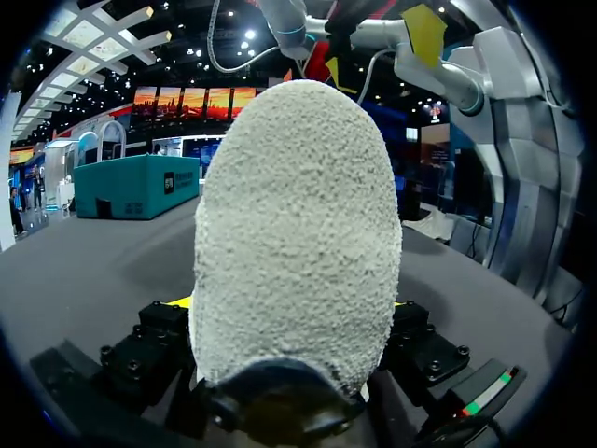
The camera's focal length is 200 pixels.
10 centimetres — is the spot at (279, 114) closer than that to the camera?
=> Yes
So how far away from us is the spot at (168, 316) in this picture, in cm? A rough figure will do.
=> 6 centimetres
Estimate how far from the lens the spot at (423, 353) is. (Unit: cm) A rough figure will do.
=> 4 centimetres
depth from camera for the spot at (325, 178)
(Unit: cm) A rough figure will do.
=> 5 centimetres
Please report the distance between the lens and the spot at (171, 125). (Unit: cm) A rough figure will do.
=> 438 centimetres
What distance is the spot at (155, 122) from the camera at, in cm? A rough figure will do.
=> 418 centimetres
